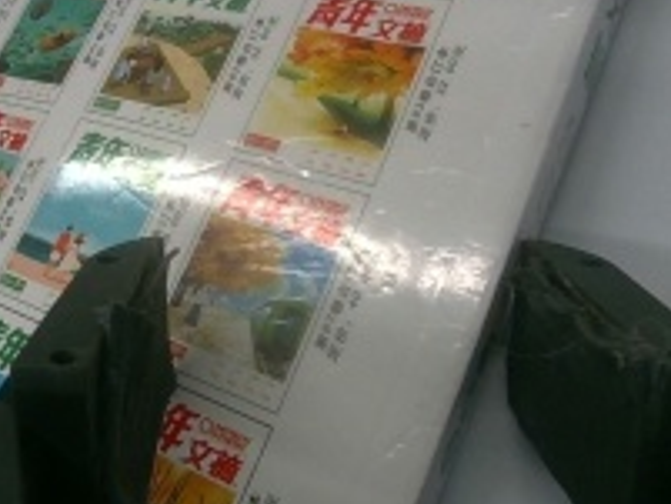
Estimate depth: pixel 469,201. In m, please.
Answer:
0.107
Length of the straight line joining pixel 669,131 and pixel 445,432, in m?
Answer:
0.059
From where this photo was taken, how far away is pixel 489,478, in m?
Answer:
0.106
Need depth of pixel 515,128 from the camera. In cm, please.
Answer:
10.9
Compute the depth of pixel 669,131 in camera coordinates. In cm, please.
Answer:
11.5
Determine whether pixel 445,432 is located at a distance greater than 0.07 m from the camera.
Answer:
yes
